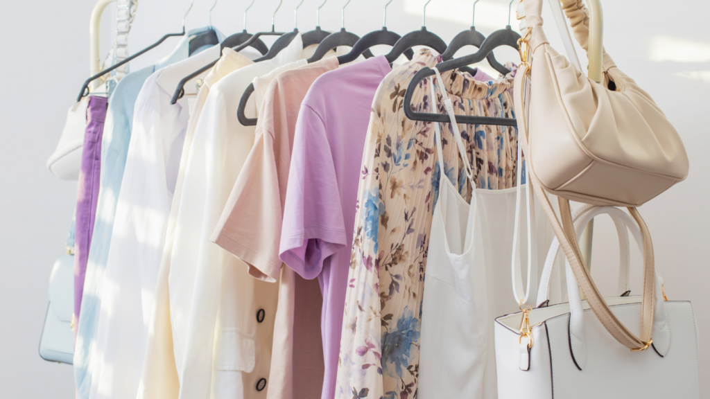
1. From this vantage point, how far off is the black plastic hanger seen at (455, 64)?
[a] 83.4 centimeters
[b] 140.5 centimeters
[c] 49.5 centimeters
a
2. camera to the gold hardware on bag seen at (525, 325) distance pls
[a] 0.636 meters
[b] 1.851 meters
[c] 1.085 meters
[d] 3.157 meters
a
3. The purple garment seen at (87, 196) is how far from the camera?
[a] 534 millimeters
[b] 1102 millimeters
b
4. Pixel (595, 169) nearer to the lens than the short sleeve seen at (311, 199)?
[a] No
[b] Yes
b
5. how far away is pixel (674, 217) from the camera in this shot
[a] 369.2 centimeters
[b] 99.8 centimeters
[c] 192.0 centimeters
b
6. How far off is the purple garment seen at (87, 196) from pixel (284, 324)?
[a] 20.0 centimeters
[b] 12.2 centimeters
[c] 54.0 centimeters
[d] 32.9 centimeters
c
